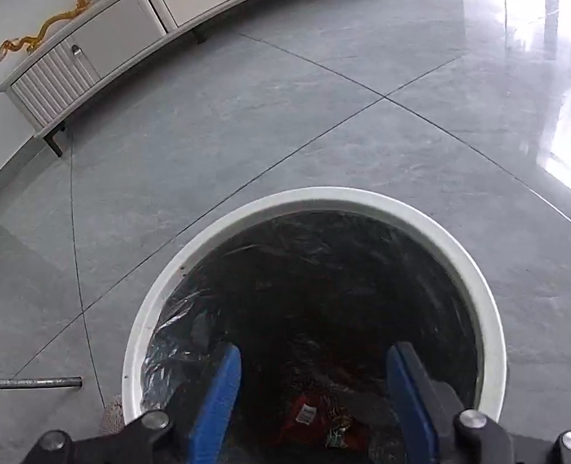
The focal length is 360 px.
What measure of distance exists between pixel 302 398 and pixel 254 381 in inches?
1.96

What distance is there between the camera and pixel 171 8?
111.0 cm

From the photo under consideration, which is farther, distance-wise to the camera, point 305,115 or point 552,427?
point 305,115

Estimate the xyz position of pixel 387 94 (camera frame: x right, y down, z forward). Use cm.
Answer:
(21.6, -30.4, 73.0)

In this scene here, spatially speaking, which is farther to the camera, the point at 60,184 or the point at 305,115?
the point at 60,184

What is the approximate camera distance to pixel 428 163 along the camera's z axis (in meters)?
0.579

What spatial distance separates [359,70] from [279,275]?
70.0cm

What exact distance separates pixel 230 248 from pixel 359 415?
198 millimetres

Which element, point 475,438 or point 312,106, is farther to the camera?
point 312,106

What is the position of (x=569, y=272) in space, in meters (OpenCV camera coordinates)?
(0.390, 0.050, 0.384)

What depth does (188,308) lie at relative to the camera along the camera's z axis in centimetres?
27.0

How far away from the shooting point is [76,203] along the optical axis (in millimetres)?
925

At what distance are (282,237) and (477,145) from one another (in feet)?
1.562

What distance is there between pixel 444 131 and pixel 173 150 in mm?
635

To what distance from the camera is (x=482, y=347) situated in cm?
16.0

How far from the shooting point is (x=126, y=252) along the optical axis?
2.331ft

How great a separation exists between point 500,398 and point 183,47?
162.4cm

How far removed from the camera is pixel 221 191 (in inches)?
28.02

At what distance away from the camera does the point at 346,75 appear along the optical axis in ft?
2.706

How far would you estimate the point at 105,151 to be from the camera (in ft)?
3.422

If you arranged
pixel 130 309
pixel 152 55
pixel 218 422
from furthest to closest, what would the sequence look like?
pixel 152 55, pixel 130 309, pixel 218 422

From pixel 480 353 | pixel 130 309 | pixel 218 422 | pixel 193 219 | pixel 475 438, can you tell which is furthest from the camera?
pixel 193 219

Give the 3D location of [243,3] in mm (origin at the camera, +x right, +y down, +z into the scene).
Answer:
(-225, -1119, 1507)
